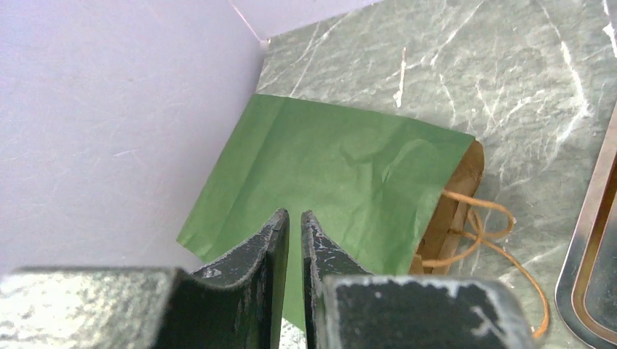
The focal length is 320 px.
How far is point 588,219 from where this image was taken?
276 millimetres

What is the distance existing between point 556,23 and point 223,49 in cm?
49.7

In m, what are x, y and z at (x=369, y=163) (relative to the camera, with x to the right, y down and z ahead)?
(0.056, -0.011, 0.286)

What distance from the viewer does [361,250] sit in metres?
0.26

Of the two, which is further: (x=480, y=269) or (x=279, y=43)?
(x=279, y=43)

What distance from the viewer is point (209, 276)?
7.0 centimetres

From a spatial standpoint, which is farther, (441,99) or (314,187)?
(441,99)

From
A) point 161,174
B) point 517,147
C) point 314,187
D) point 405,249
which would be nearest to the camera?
point 405,249

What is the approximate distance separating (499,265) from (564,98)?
193 millimetres

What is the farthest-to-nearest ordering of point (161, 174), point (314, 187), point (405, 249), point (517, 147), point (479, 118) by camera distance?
point (161, 174) > point (479, 118) > point (517, 147) > point (314, 187) > point (405, 249)

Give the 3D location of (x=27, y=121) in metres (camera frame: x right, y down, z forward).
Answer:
(-0.290, -0.057, 0.321)

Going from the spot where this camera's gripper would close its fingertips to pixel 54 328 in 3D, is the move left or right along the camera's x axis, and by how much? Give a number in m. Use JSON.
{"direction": "left", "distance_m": 0.019}

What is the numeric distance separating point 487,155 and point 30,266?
49.9 cm

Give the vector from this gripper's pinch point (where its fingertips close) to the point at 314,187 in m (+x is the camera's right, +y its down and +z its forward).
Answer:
(0.013, -0.006, 0.158)

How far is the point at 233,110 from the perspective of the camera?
1.939 ft

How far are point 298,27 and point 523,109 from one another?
0.43 meters

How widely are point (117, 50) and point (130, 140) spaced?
0.12 metres

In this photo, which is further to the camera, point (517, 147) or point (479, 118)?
point (479, 118)

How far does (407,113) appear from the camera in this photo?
0.42 meters

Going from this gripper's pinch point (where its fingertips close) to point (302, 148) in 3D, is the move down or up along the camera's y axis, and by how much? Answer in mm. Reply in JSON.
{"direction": "up", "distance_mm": 47}

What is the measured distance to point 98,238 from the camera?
375mm

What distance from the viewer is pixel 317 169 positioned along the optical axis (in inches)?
12.33

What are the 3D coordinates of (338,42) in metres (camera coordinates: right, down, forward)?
(0.054, -0.231, 0.540)

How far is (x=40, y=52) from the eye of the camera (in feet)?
1.09

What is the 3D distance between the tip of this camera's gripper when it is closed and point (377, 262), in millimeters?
121

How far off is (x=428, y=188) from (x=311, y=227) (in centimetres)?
16.0

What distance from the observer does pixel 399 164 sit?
0.874 feet
